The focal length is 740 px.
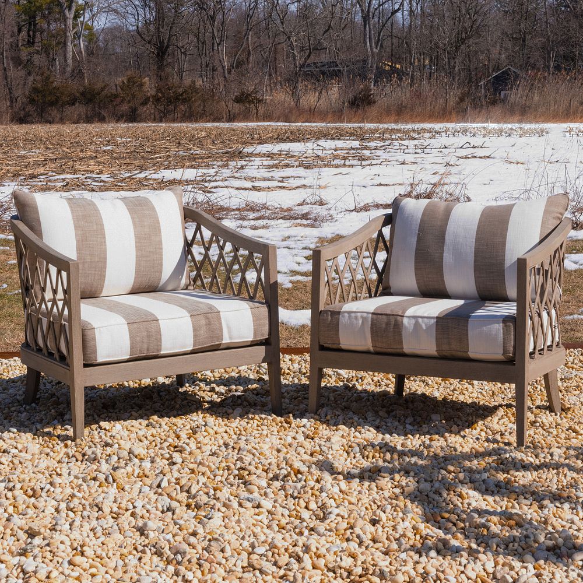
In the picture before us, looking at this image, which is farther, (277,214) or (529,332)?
(277,214)

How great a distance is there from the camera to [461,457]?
247cm

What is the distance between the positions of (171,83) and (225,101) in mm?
2695

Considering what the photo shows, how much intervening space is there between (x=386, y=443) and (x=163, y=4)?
33.0 meters

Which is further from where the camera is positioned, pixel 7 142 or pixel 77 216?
pixel 7 142

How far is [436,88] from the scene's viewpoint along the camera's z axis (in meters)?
15.0

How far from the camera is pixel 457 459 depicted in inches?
96.6

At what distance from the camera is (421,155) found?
10.1 meters

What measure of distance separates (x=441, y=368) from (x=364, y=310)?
350mm

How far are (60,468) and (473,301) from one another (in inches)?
66.0

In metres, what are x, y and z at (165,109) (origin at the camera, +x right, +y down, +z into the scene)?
(-3.80, -5.47, 22.31)

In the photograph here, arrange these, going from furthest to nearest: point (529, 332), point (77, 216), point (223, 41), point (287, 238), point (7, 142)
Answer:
point (223, 41)
point (7, 142)
point (287, 238)
point (77, 216)
point (529, 332)

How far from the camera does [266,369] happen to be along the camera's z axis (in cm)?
355

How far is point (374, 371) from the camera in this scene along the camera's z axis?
2.76m

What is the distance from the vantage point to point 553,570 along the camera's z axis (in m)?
1.75

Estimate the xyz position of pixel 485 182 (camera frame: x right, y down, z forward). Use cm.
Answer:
(211, -118, 804)

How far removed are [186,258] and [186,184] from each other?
5212 millimetres

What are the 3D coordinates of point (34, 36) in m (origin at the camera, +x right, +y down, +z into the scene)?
(-11.42, -11.34, 32.91)

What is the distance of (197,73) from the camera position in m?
37.9

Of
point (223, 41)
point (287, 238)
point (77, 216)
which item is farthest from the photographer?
point (223, 41)

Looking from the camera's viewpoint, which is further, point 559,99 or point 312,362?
point 559,99

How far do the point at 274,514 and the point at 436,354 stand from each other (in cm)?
91

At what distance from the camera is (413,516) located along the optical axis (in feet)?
6.70
